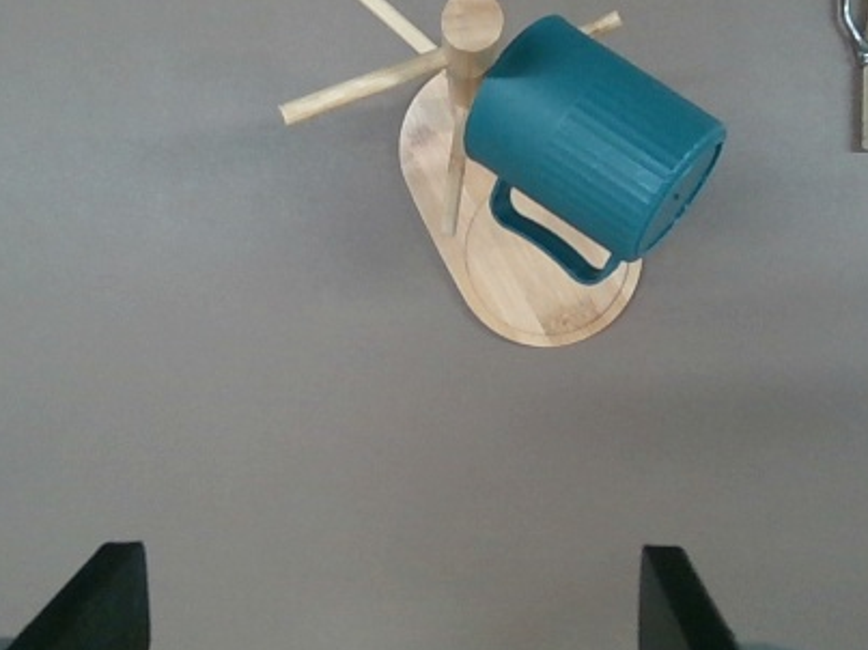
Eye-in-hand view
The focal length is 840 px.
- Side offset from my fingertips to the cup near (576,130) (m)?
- 0.066 metres right
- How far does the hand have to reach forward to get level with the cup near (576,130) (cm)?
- 20.8 centimetres
